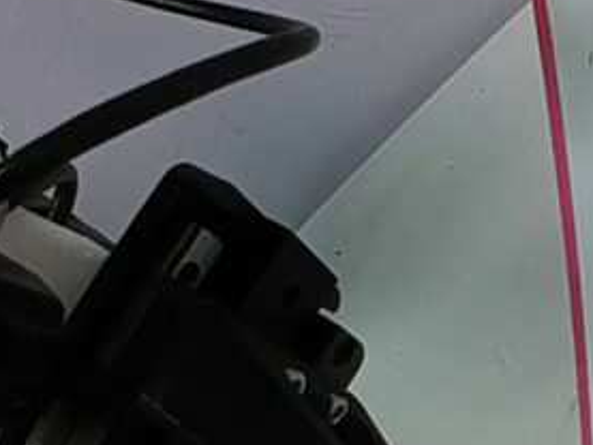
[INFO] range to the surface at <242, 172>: 71.4 cm.
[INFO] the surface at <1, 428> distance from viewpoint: 10.4 cm.
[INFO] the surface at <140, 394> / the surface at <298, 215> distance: 62.3 cm.
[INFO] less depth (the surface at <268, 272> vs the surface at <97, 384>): The surface at <97, 384>.
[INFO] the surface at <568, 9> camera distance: 23.5 cm.
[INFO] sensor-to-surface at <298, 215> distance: 74.9 cm.
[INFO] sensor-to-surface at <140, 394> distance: 12.8 cm.
